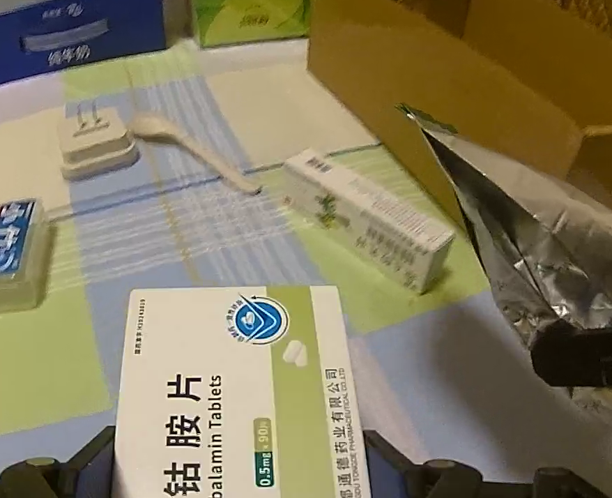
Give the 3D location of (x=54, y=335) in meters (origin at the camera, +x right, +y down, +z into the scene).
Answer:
(-0.148, 0.049, 0.279)

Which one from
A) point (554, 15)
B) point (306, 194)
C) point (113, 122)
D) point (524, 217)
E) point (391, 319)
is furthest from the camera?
point (554, 15)

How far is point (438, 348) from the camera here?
0.297 metres

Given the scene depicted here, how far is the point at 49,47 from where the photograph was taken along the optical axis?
19.38 inches

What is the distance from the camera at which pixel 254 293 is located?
16.4 cm

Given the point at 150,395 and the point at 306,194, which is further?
the point at 306,194

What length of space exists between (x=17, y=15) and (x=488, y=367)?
54.9cm

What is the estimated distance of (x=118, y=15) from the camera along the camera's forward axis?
20.08 inches

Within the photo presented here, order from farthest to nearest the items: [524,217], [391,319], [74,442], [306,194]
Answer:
[306,194] → [391,319] → [74,442] → [524,217]

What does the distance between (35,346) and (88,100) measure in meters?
0.295

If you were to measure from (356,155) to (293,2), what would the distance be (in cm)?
25.6

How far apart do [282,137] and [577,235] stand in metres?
0.326

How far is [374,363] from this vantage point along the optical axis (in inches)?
11.23

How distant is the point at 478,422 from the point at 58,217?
12.38 inches

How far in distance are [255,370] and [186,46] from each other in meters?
0.522

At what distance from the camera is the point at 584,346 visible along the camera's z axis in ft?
0.452

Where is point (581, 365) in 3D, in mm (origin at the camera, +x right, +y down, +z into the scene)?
(85, 32, 140)

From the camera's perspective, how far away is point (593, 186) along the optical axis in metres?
0.285

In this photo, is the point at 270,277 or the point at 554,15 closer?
the point at 270,277

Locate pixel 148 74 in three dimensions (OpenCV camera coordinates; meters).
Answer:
(-0.162, -0.190, 0.517)

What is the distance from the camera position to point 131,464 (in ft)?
0.396

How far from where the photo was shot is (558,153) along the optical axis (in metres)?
0.266

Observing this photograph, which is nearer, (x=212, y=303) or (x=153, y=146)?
(x=212, y=303)
